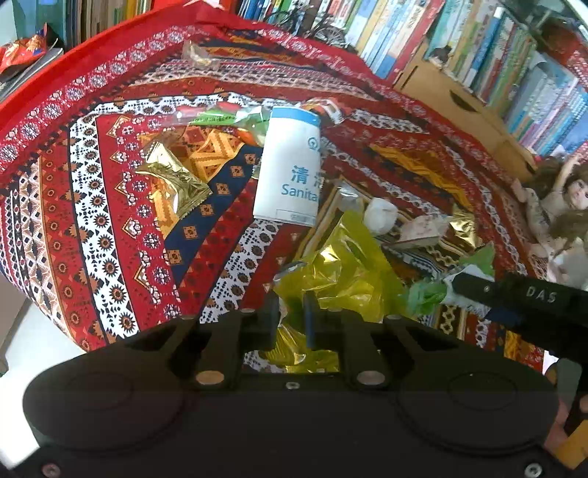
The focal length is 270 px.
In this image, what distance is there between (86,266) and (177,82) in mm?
259

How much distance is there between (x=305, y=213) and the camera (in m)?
0.257

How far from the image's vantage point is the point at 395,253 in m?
0.286

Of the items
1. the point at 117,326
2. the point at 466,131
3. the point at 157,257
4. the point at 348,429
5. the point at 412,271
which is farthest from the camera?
the point at 466,131

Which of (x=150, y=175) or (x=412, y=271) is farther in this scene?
(x=412, y=271)

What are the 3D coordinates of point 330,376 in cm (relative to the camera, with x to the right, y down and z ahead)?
(1.0, 3.6, 6.2)

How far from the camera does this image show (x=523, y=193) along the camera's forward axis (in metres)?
0.424

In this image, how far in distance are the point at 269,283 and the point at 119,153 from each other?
0.206 m

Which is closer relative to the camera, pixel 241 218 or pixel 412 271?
pixel 241 218

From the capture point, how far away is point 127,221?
0.214 metres

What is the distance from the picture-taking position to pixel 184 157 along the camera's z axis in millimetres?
259

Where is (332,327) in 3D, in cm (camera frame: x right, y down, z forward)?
(1.5, 3.5, 9.6)

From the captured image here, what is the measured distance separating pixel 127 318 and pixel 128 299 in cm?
1.6

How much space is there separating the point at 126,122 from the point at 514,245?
62.9 cm

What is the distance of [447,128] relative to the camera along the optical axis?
1.522 ft

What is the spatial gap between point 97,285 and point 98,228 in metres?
0.052

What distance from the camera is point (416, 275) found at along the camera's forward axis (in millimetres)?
279

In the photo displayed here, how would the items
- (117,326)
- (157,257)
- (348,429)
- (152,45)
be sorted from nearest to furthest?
(348,429)
(117,326)
(157,257)
(152,45)

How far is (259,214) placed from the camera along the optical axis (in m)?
0.250

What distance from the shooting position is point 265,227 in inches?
9.78

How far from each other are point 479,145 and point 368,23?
34.1 cm

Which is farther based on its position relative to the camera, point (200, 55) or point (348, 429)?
point (200, 55)

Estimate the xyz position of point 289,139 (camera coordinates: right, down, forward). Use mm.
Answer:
(-3, -90, 257)
